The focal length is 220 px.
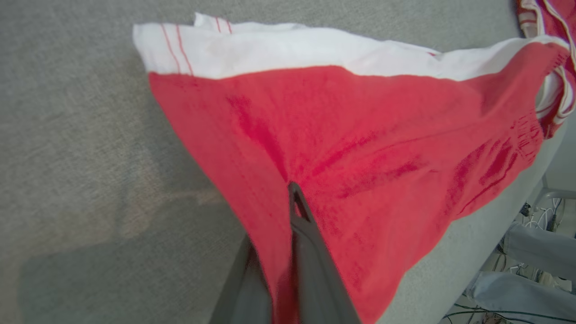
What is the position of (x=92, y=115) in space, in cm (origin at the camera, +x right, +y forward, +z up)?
(-9.5, 10.3, 2.7)

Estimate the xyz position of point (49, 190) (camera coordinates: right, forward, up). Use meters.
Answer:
(-0.110, 0.096, -0.009)

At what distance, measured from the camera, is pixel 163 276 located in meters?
0.117

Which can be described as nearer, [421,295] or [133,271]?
[133,271]

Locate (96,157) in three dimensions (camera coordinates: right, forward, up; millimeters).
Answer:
(-93, 104, 7)

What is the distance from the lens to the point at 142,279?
113 mm

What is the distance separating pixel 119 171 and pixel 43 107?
4.3cm

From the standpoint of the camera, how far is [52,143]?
9.7 centimetres

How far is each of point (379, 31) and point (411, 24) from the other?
4.4 centimetres

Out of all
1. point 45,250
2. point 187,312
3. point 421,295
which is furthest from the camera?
point 421,295

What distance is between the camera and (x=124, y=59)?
0.109 meters

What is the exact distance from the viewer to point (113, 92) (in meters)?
0.107

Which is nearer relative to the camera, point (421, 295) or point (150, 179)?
point (150, 179)

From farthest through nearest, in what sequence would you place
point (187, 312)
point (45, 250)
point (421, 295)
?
point (421, 295)
point (187, 312)
point (45, 250)

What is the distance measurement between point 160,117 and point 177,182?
36 mm

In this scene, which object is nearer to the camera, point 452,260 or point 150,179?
point 150,179

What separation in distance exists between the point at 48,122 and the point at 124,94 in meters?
0.035

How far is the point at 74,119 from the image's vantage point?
10.0 cm

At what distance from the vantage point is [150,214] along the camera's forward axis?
0.374 ft

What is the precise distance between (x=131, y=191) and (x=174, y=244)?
3.6cm

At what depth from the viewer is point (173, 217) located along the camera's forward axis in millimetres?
119

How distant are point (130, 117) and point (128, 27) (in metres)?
0.047

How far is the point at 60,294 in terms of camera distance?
0.098m
